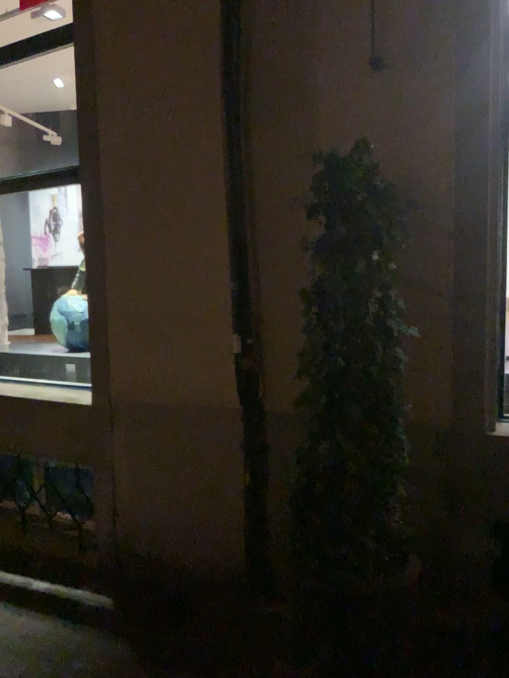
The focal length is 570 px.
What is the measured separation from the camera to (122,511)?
3350mm

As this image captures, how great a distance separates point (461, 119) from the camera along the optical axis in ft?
7.99

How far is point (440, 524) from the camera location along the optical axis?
8.65 feet

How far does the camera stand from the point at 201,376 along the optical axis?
3055 mm

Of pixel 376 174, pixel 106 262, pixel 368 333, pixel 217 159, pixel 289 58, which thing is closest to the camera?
pixel 368 333

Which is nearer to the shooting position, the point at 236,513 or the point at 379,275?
the point at 379,275

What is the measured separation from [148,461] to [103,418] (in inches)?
14.8

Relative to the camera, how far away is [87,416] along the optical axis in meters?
3.40

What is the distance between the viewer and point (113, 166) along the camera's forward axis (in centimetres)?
314

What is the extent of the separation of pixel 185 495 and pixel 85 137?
2.08 m

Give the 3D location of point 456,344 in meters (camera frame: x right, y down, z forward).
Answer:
(0.91, 0.06, 2.56)

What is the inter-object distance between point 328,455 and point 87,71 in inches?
96.7

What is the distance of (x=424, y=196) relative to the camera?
252 centimetres

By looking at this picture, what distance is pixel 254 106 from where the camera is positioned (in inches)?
110

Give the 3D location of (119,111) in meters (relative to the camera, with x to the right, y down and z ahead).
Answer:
(-0.73, -1.20, 3.09)

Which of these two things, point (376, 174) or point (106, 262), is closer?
point (376, 174)

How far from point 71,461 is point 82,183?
1.69 metres

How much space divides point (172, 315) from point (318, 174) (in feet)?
3.91

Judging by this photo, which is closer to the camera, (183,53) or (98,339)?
(183,53)

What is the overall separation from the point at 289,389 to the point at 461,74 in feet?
5.29

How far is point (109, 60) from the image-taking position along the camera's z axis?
309 cm

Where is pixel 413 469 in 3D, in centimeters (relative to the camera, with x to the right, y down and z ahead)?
(75, 64, 265)

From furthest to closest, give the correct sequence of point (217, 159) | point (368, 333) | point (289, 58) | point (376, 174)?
point (217, 159) > point (289, 58) > point (376, 174) > point (368, 333)
